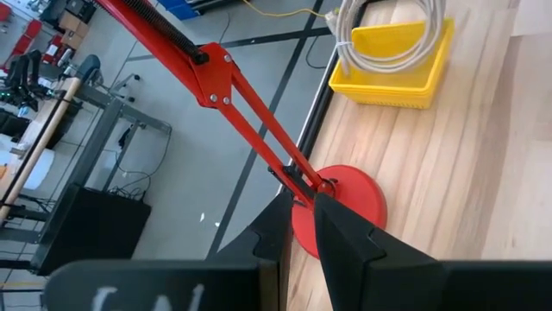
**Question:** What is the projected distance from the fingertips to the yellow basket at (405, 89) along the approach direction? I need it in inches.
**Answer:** 11 in ahead.

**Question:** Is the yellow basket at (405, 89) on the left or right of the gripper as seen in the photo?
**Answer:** Right, no doubt.

